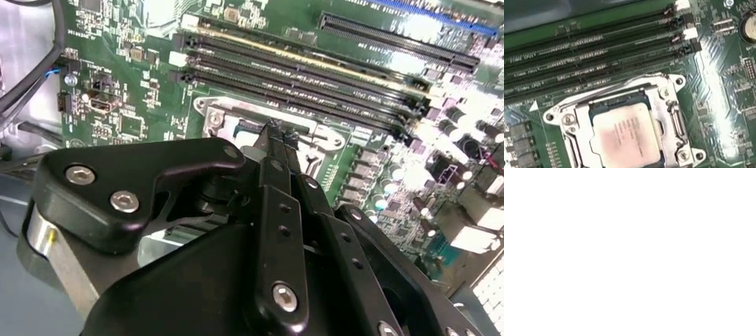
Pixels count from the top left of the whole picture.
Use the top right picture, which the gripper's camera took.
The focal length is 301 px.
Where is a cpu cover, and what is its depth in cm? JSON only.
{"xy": [668, 127], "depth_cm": 20.8}
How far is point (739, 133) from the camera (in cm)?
22.0
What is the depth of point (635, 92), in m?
0.21
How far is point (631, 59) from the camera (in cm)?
21.2
